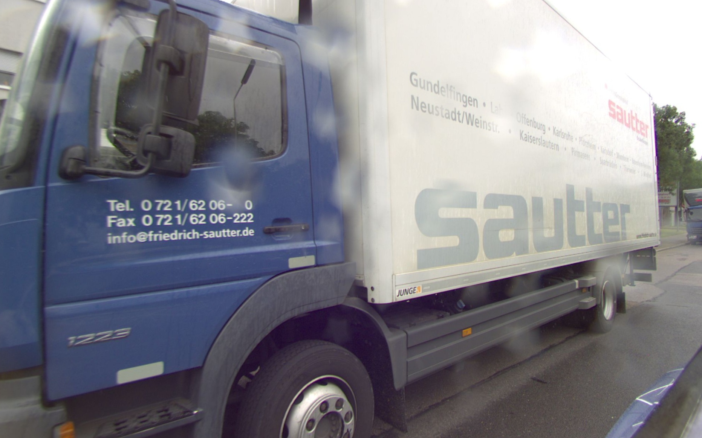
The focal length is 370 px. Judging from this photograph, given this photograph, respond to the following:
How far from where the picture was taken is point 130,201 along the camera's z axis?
1512 mm

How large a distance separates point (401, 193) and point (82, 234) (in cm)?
152

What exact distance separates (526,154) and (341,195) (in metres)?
1.93

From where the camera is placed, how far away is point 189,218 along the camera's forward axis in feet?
5.20

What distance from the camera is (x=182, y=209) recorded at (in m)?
1.60

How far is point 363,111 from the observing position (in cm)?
225

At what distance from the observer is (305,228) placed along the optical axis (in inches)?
79.7

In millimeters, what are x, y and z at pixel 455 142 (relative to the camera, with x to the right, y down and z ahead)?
(760, -536, 2722)

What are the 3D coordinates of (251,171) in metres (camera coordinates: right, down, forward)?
(-0.47, -0.22, 1.76)

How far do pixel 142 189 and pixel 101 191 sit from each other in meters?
0.14

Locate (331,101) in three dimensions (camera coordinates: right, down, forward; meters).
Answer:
(-0.11, -0.67, 2.18)

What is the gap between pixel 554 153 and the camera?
3804mm

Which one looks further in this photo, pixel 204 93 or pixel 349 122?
pixel 349 122

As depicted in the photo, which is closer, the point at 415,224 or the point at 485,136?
the point at 415,224

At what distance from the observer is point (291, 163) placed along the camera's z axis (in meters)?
1.92

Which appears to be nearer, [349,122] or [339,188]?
[339,188]

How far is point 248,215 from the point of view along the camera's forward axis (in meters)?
1.82

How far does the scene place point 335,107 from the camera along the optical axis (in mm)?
2495

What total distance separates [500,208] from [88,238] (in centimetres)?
277

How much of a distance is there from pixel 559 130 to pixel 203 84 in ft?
12.2

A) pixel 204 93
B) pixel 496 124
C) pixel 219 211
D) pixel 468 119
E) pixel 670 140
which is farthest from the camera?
pixel 670 140

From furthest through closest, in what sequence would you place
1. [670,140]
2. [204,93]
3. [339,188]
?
1. [670,140]
2. [339,188]
3. [204,93]

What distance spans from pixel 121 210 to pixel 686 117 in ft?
106
